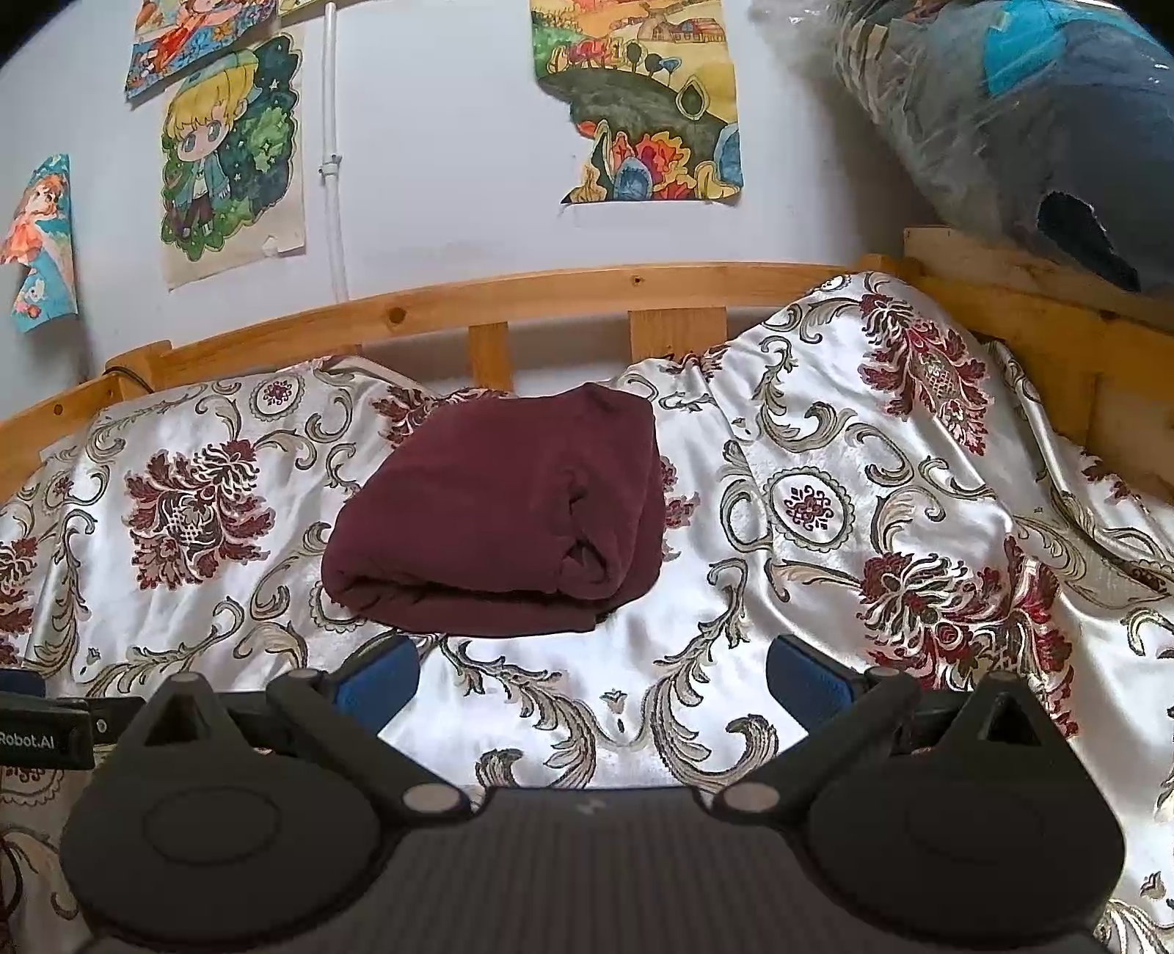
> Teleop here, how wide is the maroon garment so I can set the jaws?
22.6 centimeters
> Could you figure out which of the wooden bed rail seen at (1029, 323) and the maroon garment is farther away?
the wooden bed rail
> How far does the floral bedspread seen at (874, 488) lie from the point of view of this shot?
36.4 centimeters
